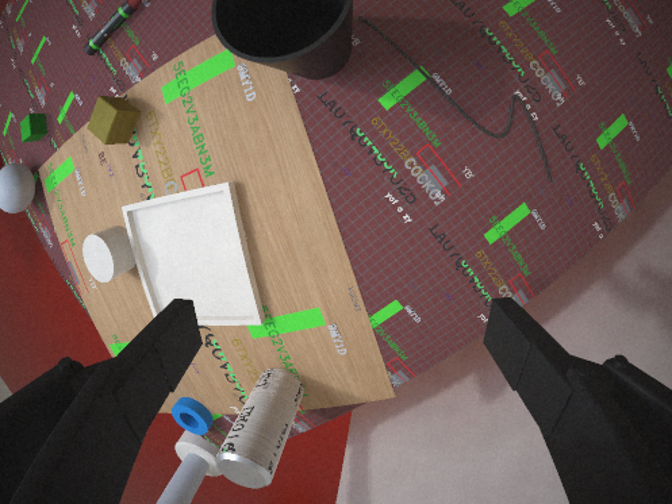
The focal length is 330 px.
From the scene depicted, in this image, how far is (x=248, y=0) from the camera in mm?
166

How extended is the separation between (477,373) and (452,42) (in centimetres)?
60.2

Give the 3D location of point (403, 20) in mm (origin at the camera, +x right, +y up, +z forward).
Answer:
(57, 196, 223)

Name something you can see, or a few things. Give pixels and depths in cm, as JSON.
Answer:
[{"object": "cylinder", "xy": [108, 253], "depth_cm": 29.1}, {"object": "tray", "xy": [196, 254], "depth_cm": 31.7}, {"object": "cup", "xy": [287, 8], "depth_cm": 20.1}, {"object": "block", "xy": [114, 120], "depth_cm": 25.0}, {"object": "can", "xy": [261, 430], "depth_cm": 25.7}, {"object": "marker", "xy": [114, 22], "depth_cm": 23.9}]

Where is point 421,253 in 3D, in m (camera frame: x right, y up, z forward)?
(0.076, -0.002, 0.284)

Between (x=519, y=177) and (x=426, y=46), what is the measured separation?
5.50 inches

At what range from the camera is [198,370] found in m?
0.375

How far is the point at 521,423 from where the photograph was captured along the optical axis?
417mm

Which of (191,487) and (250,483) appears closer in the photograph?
(250,483)

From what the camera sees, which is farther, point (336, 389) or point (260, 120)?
point (336, 389)

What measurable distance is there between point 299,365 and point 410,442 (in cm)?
39.0

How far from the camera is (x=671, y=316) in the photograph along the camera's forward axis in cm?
30.4

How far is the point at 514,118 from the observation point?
23.4cm

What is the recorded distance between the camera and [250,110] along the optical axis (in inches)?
10.49

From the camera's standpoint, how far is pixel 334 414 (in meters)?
0.361

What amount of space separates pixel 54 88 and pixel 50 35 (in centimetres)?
9.5

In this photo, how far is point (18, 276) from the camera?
147.3 centimetres
